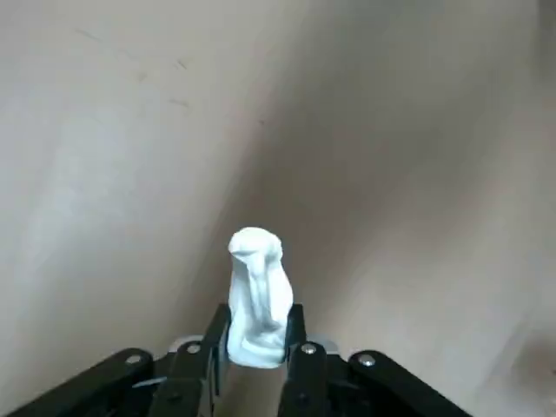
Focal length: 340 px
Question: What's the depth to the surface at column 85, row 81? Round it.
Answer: About 32 cm from the camera.

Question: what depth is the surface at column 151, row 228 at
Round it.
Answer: Around 36 cm.

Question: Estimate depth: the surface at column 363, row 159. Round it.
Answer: The depth is 38 cm.

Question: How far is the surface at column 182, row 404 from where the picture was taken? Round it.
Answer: It's 8 cm away.

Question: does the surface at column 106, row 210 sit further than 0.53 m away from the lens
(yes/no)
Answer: no

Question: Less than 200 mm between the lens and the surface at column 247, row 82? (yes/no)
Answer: no

